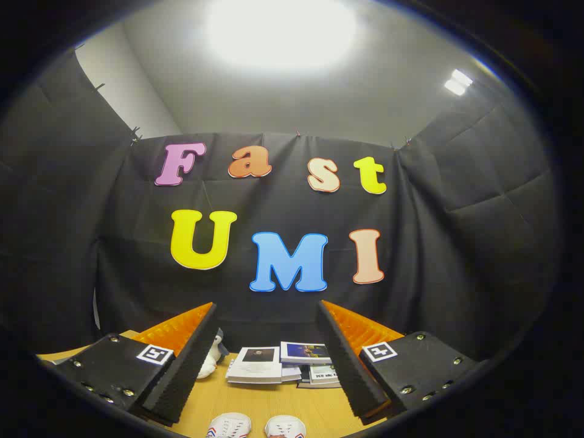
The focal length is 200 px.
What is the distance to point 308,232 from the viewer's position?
0.971 m

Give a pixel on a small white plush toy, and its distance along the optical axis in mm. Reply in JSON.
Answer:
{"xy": [211, 360], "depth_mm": 471}

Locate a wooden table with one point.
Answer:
[267,398]

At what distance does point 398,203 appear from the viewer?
3.545ft

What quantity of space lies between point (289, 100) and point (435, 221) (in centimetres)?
225.3

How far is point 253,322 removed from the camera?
795 mm

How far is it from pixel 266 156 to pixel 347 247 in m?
0.725

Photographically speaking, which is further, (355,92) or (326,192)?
(355,92)

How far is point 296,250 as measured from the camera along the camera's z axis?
93.1 cm

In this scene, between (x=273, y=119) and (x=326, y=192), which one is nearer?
(x=326, y=192)

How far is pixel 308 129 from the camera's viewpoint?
2584 mm

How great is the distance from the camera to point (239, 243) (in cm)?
91.2

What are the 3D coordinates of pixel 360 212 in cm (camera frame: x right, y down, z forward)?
(37.4, -4.6, 104.4)

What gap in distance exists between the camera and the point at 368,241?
3.233 feet

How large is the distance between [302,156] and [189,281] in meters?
0.992

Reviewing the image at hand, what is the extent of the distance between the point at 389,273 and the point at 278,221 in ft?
2.182

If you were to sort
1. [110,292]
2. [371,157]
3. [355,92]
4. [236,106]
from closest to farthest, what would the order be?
[110,292]
[371,157]
[355,92]
[236,106]

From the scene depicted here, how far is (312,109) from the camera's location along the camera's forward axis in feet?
7.315

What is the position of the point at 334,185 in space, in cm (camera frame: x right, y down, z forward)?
(24.1, -21.1, 108.1)
